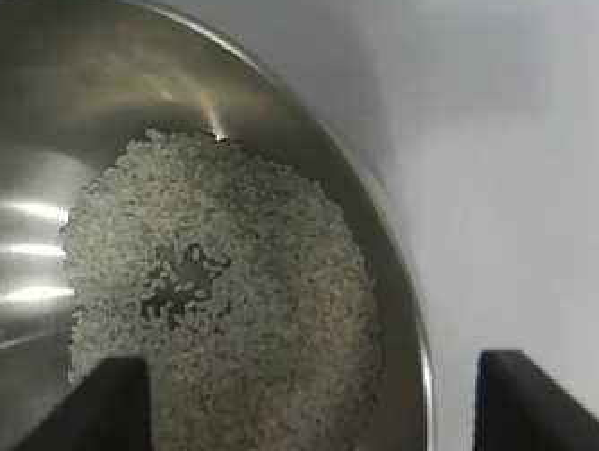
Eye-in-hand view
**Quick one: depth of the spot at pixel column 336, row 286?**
30.2 cm.

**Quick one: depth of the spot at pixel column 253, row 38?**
31.4 cm.

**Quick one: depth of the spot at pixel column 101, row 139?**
31.6 cm.

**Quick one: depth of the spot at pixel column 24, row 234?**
31.8 cm.

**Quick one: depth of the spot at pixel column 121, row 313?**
33.1 cm.

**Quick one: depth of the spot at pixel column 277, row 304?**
31.2 cm.

